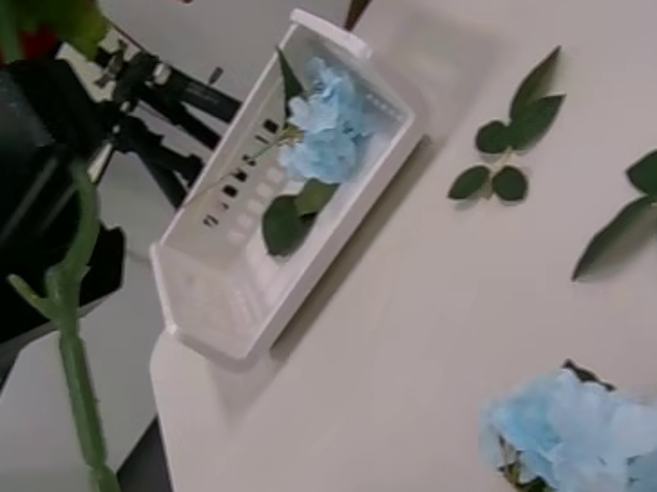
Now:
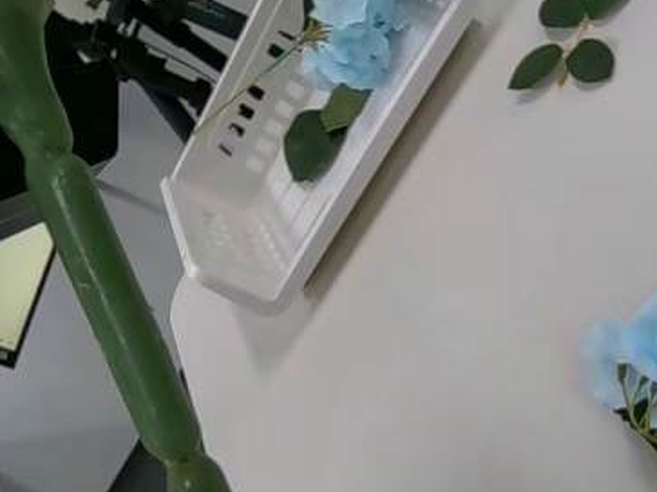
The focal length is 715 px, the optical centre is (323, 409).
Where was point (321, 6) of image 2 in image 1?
[298, 113]
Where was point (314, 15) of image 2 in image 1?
[291, 121]
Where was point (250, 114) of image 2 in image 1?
[234, 193]
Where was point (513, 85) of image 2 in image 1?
[451, 195]
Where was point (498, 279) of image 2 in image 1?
[428, 355]
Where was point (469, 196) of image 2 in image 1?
[411, 283]
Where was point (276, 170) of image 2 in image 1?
[253, 244]
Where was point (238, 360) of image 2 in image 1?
[208, 410]
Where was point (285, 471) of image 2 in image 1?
out of view
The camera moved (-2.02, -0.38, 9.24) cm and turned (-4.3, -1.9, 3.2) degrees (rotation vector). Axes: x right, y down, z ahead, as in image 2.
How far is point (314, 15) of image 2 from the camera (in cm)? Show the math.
Match in image 1: (291, 121)
Lens distortion: small
Without the rotation = (291, 121) rotated by (4.3, 1.9, -3.2) degrees = (296, 59)
Disparity in y = 59 - 15 = 44 px
Pixels from centre = 59 - 409 = -350 px
Depth = (focal length * move down - pixels from centre * move ahead) / disparity = (715 * (-0.38) - (-350) * 9.24) / 44 = (-271.7 - (-3234)) / 44 = 2962.3 / 44 = 67.3 cm
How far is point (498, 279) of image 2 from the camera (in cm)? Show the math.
Match in image 1: (428, 355)
Lens distortion: small
Without the rotation = (428, 355) rotated by (4.3, 1.9, -3.2) degrees = (449, 294)
Disparity in x = 449 - 498 = -49 px
Pixels from centre = 449 - 323 = 126 px
Depth = (focal length * move right - pixels from centre * move ahead) / disparity = (715 * (-2.02) - 126 * 9.24) / (-49) = (-1444.3 - 1164.24) / (-49) = -2608.54 / (-49) = 53.2 cm
